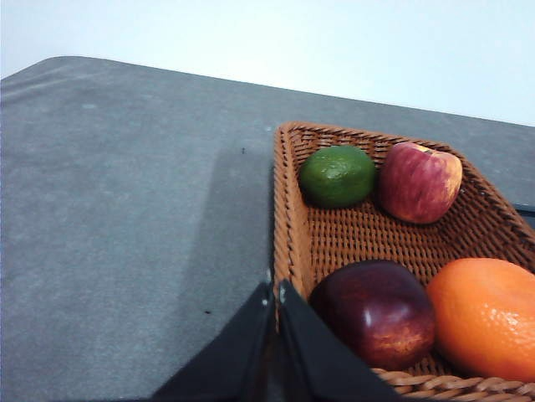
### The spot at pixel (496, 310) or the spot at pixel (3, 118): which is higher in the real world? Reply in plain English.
It's the spot at pixel (496, 310).

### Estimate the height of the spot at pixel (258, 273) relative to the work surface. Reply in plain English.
Its height is 0.0 centimetres.

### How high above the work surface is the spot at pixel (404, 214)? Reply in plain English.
Its height is 2.9 centimetres.

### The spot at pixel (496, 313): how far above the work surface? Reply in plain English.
Its height is 6.6 centimetres.

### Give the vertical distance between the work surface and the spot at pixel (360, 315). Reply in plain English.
It's 6.3 centimetres up.

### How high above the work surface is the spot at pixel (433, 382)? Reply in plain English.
It's 6.2 centimetres up.

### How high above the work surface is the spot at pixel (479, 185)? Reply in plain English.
It's 6.1 centimetres up.

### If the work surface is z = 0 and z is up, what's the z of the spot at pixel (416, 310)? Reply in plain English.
Its height is 6.5 centimetres.

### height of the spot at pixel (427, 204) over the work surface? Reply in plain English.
It's 4.6 centimetres up.

